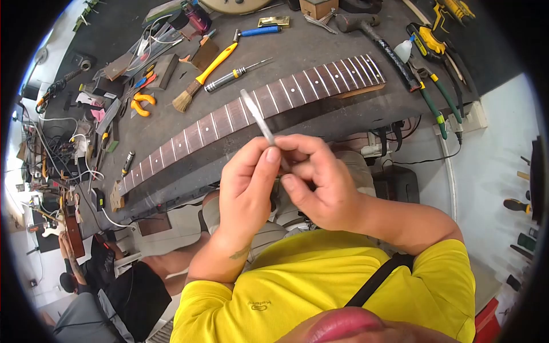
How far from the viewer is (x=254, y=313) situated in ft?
0.59

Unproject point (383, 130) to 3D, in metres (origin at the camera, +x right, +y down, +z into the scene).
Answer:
(0.393, -0.181, 0.535)

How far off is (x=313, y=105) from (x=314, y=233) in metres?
0.28

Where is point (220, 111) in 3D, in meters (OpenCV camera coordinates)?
(-0.092, -0.116, 0.270)

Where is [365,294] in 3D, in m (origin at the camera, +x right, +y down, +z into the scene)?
(0.119, 0.151, 0.172)

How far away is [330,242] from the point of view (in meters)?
0.35

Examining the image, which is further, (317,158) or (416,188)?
(416,188)

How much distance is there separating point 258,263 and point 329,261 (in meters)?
0.15

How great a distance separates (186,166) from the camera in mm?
330

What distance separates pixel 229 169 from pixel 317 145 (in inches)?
3.89

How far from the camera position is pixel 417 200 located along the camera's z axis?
0.65m

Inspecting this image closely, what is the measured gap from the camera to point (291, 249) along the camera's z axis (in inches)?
13.95

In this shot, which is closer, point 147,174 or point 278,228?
point 147,174

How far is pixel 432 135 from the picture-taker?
1.497 feet

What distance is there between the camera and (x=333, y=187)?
0.18 metres

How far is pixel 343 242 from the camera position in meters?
0.34

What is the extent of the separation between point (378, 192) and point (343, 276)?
76.9 centimetres

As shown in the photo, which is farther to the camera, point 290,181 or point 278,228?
point 278,228

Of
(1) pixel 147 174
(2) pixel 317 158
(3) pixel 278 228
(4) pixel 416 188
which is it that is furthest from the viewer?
(4) pixel 416 188

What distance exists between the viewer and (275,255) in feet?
1.15

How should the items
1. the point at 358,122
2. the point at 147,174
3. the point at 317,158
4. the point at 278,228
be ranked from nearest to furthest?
the point at 317,158 → the point at 358,122 → the point at 147,174 → the point at 278,228

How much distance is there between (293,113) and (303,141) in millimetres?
123

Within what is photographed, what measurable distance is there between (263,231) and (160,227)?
1027 millimetres
